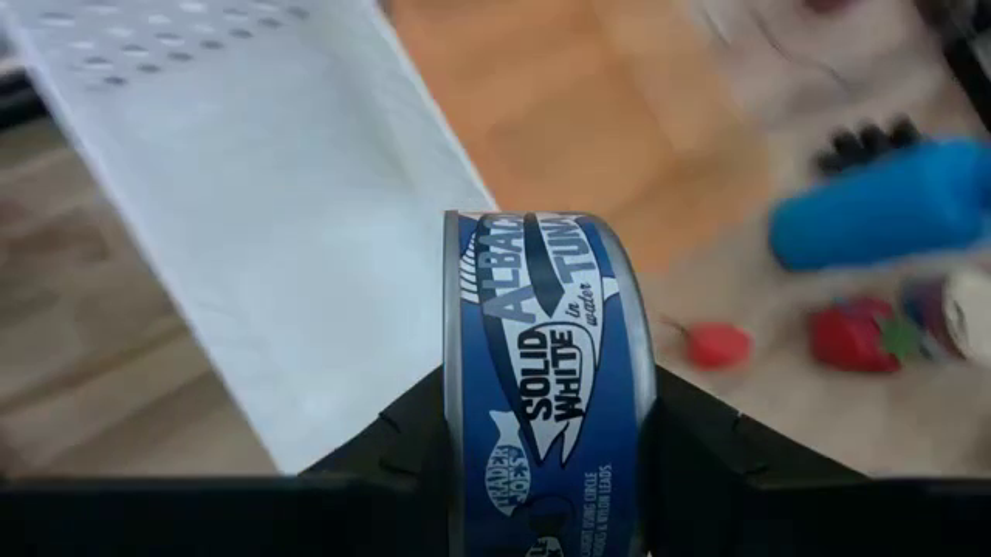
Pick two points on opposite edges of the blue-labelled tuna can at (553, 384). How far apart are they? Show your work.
Physical size ≈ 3.3 cm
Edges: (445, 384), (655, 384)
Size in the image = 655 - 445 = 210 px
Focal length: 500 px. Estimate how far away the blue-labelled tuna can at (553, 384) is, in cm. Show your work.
Depth = focal length · physical size / size in the image = 500 · 3.3 / 210 = 7.9 cm
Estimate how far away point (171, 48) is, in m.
0.305
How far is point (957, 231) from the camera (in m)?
0.303
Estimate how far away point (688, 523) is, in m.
0.072
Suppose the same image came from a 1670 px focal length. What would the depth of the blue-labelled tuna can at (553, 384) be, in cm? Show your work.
Depth = focal length · physical size / size in the image = 1670 · 3.3 / 210 = 26.2 cm
